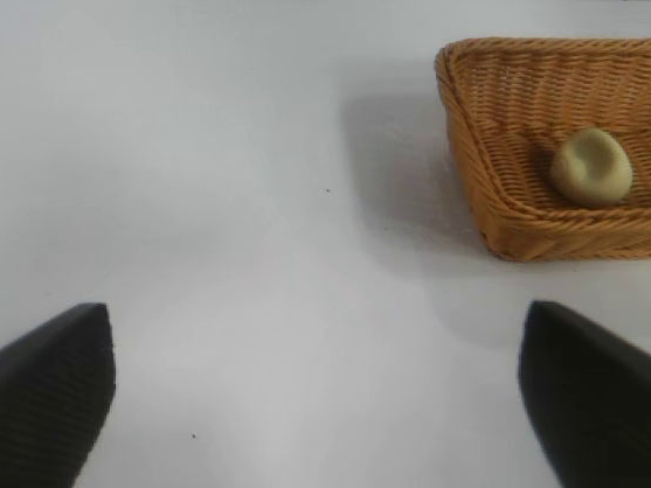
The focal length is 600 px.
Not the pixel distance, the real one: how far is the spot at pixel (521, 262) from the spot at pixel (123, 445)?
Around 304mm, point to point.

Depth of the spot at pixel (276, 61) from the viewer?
I'd say 584mm.

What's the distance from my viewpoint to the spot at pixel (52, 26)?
Estimated at 588mm.

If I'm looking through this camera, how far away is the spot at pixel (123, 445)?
I'd estimate 364mm.

